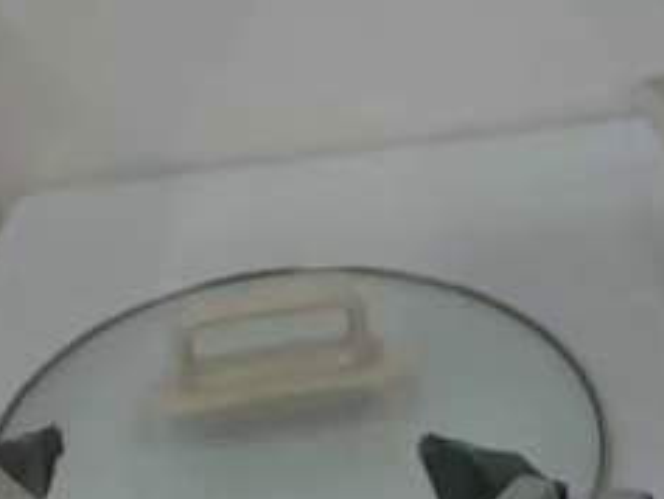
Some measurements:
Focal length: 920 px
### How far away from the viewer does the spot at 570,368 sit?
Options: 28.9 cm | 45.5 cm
45.5 cm

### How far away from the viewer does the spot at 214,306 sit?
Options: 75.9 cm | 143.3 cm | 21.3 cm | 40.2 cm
40.2 cm

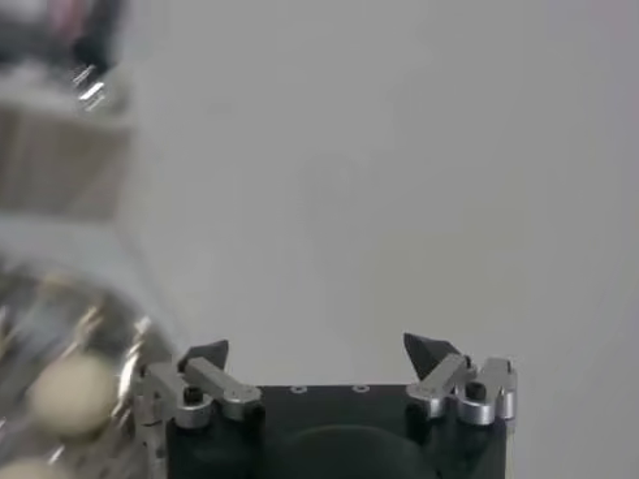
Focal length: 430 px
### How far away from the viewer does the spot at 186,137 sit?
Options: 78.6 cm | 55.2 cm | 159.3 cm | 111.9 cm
78.6 cm

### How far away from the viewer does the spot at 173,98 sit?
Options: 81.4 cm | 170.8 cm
81.4 cm

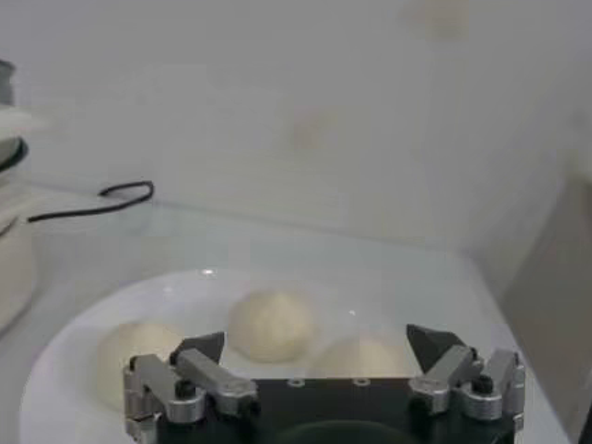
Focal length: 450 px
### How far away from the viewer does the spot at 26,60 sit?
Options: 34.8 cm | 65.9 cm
65.9 cm

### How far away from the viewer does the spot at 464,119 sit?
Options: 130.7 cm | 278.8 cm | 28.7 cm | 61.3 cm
61.3 cm

